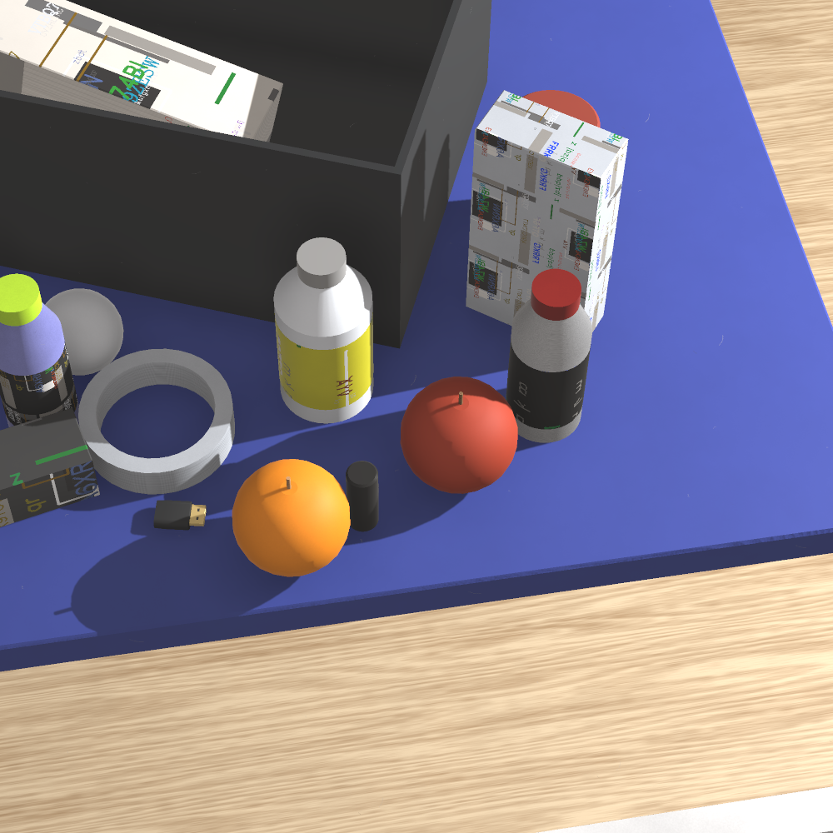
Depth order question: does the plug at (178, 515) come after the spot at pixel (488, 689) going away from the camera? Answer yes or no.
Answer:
no
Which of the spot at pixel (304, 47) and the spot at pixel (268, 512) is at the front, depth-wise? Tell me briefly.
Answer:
The spot at pixel (268, 512) sits closer.
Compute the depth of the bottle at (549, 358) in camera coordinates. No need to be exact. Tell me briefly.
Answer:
Looks like 1.2 meters.
